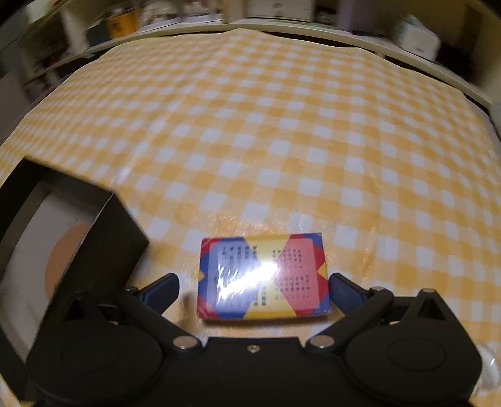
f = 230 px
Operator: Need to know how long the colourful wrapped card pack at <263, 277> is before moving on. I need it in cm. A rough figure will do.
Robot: approx. 7 cm
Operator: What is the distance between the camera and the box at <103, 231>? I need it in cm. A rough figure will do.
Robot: approx. 13 cm
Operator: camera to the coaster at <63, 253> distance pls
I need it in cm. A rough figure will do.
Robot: approx. 16 cm
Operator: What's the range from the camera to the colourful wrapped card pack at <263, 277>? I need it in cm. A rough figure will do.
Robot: approx. 13 cm
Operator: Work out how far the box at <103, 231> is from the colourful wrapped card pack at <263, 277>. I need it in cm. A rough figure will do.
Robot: approx. 11 cm
